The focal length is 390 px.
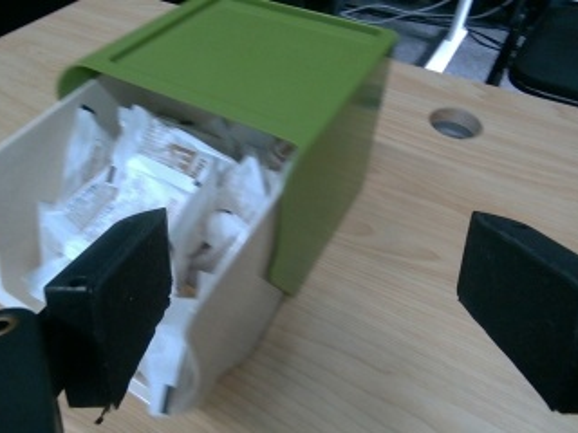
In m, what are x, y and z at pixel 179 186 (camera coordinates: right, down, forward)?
(-0.059, -0.016, 0.212)

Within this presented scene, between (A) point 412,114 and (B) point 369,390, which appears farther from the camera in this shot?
(A) point 412,114

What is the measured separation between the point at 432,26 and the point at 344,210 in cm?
177.7

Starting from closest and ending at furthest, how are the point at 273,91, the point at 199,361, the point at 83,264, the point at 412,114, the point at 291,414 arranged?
the point at 83,264 → the point at 199,361 → the point at 273,91 → the point at 291,414 → the point at 412,114

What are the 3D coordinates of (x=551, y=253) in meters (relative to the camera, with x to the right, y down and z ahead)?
(0.050, 0.007, 0.075)

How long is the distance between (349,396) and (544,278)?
17.6 cm

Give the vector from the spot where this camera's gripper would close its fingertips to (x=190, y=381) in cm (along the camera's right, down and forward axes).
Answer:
(-4.7, 6.4, 5.3)

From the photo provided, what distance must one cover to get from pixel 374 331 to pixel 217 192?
131 mm

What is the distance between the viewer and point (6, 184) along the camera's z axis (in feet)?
0.621

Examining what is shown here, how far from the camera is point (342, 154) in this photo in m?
0.221

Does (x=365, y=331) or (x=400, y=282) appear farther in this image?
(x=400, y=282)

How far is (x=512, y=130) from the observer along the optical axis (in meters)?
0.377

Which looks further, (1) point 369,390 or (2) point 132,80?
(1) point 369,390

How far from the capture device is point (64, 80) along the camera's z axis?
20.5cm

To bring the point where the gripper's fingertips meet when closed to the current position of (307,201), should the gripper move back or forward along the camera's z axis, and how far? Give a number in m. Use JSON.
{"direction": "forward", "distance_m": 0.086}

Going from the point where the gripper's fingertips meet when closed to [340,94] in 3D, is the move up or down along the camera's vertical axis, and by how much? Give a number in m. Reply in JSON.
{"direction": "up", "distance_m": 0.065}

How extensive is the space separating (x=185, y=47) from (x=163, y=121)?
4.4 cm

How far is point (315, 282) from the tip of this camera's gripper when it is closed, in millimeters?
161

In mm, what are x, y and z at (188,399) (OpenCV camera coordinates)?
(-45, 82, 173)

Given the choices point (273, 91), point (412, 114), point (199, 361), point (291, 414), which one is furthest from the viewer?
point (412, 114)

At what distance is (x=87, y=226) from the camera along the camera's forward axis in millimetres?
199

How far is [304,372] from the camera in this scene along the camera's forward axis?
0.756 ft

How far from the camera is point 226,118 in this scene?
0.175 meters

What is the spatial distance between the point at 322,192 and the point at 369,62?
7.3cm

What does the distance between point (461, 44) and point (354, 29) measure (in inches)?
65.22

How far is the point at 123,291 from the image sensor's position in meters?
0.072

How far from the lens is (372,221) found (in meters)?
0.305
